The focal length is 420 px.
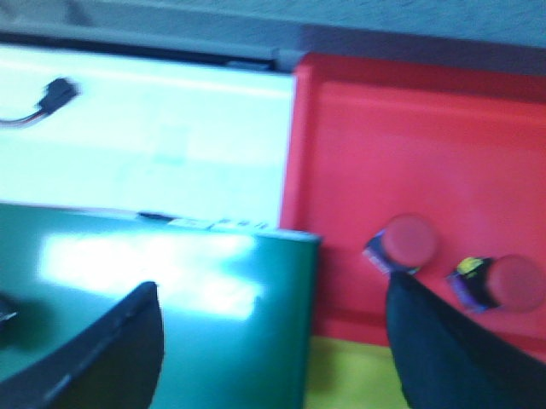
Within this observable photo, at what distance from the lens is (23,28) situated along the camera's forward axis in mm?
421

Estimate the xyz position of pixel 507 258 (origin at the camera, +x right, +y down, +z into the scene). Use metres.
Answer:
(0.163, 0.044, 0.291)

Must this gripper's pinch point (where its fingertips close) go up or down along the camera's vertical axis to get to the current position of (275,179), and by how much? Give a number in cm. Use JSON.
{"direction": "up", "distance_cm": 4.6}

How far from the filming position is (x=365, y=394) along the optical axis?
33.8cm

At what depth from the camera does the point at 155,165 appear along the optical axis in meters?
0.392

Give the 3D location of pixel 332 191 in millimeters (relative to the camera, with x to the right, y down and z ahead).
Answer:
(56, -3, 379)

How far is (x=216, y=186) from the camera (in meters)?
0.385

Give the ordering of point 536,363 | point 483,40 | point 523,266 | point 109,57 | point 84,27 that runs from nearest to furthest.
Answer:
point 536,363 → point 523,266 → point 483,40 → point 84,27 → point 109,57

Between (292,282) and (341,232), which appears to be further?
(341,232)

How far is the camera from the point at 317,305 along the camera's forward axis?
0.353m

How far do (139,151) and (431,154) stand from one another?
270 mm

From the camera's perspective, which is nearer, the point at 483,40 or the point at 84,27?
the point at 483,40

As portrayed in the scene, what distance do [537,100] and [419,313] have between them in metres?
0.384

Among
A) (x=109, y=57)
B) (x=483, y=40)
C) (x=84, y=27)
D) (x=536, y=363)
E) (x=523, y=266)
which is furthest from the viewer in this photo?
(x=109, y=57)

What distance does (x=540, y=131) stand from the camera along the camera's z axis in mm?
385

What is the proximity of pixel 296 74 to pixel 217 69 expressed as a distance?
0.273 ft

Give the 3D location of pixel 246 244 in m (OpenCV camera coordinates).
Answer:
(-0.017, 0.036, 0.303)

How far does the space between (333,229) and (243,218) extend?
0.266 feet

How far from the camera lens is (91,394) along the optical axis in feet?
0.239

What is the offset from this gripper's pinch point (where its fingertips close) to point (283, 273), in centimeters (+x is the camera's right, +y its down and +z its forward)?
(0.7, 2.4, 18.0)

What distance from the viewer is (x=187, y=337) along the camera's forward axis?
0.289 m

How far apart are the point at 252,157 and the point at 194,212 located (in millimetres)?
74

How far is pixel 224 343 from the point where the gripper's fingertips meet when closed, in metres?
0.187

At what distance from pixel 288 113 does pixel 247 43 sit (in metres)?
0.074

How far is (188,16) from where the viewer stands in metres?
0.345

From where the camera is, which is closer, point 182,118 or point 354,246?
point 354,246

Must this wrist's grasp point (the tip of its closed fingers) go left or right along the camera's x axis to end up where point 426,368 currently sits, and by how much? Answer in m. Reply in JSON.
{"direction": "right", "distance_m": 0.031}
